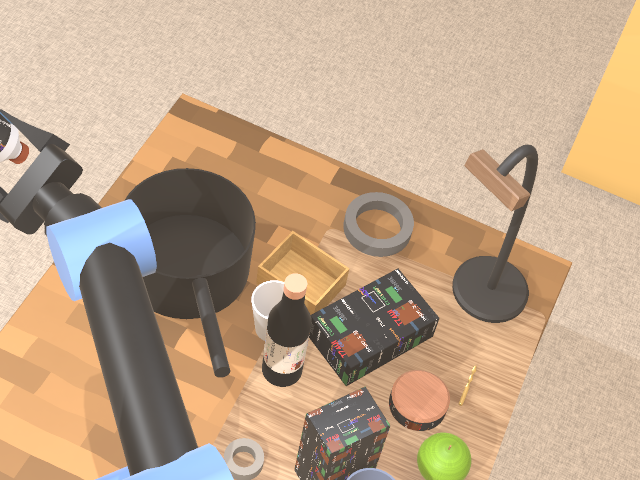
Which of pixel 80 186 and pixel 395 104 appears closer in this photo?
pixel 80 186

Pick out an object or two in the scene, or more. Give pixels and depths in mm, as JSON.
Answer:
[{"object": "pot", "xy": [195, 243], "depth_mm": 1820}, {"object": "can", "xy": [419, 400], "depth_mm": 1664}]

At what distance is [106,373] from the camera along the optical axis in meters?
1.222

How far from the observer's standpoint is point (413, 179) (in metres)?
2.931

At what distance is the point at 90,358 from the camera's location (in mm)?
1689

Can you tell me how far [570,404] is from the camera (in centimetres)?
260.4

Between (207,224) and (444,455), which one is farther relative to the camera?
(207,224)

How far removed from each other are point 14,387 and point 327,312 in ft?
1.506

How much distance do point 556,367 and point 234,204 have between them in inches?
45.37

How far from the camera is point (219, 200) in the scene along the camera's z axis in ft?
5.917

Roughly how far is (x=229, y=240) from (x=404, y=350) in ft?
1.074

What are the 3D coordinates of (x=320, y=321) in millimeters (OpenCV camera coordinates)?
(1, 119, 1699)

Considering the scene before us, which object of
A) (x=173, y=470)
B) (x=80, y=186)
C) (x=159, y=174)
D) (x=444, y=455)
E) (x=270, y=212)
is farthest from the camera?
(x=80, y=186)

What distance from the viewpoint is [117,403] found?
3.895 ft

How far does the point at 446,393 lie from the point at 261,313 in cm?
29.9

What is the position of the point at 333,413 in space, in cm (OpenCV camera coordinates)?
(1.7, 22.1, 148.3)

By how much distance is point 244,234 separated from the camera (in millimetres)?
1800

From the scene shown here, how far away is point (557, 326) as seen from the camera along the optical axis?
272.1 centimetres
